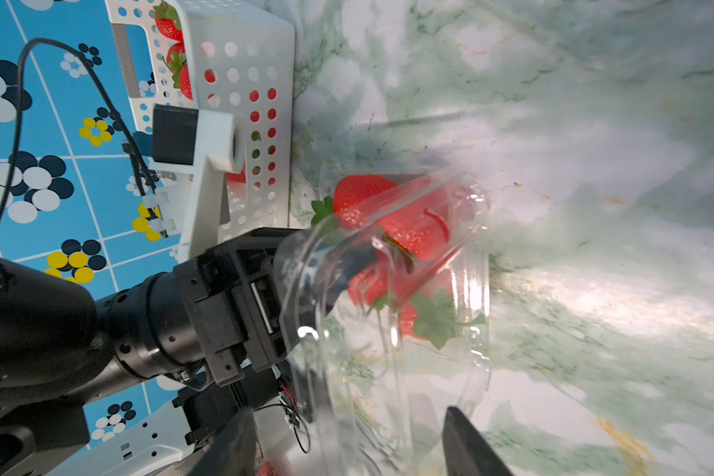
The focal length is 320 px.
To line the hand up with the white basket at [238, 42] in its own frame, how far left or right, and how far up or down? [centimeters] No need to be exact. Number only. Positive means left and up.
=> [7, 11]
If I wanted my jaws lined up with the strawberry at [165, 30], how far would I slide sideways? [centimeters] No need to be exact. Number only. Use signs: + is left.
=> 20
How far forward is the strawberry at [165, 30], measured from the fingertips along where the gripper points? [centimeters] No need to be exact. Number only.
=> 37
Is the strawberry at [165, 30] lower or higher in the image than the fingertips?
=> higher
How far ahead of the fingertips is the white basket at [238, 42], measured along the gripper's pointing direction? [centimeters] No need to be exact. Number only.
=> 18
